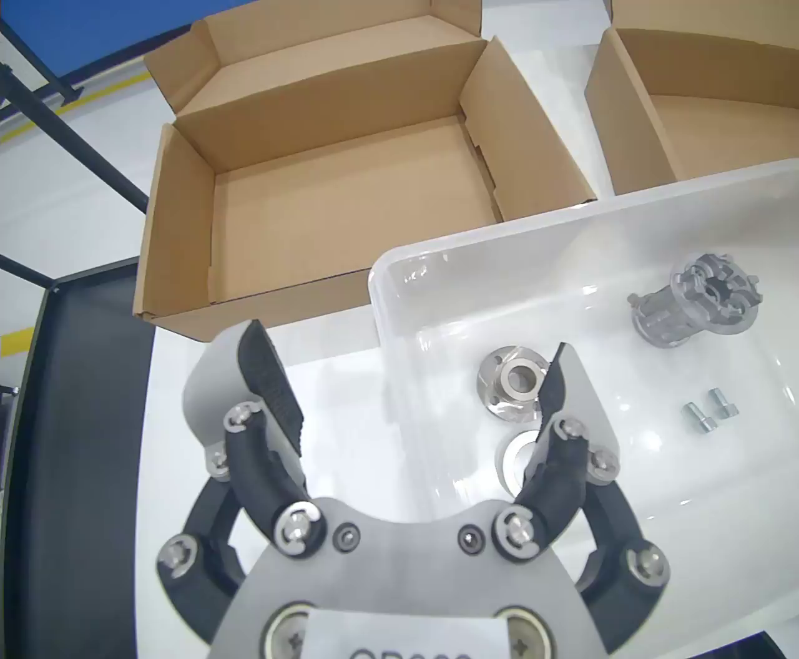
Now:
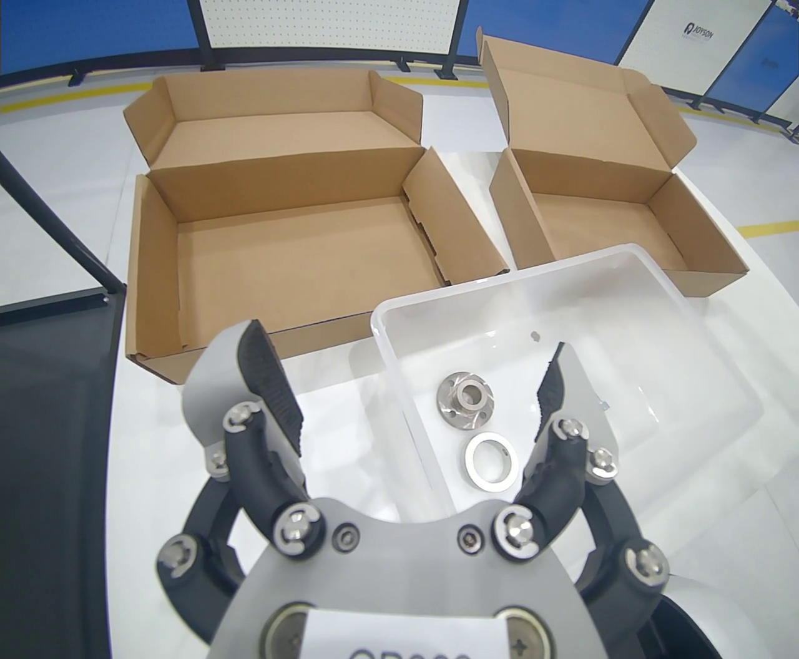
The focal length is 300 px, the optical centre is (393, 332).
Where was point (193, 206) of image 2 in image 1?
[225, 154]
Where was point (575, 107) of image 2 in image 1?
out of view
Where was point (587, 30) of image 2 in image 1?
out of view
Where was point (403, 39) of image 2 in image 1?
out of view
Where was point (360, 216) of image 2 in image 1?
[405, 146]
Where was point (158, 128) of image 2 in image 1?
[193, 74]
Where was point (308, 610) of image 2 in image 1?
on the gripper
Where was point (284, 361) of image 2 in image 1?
[306, 321]
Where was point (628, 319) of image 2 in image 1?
[786, 282]
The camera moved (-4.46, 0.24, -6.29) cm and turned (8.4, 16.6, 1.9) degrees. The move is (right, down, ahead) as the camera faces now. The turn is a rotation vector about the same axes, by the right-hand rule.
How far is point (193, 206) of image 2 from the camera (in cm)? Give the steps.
Match in image 1: (225, 154)
Lens distortion: small
With the camera's turn undone = (225, 154) rotated by (-8.4, -16.6, -1.9) degrees = (100, 183)
Parallax in x = 100 − 193 = -93 px
Pixels from centre = 100 − 393 = -293 px
Depth = (focal length × move right − pixels from centre × move ahead) / parallax = (300 × (-4.46) − (-293) × (-6.29)) / (-93) = (-1338 − 1842.97) / (-93) = -3180.97 / (-93) = 34.2 cm
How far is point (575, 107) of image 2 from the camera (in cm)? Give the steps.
Match in image 1: out of view, so can't triangulate
Depth ≈ 46.1 cm
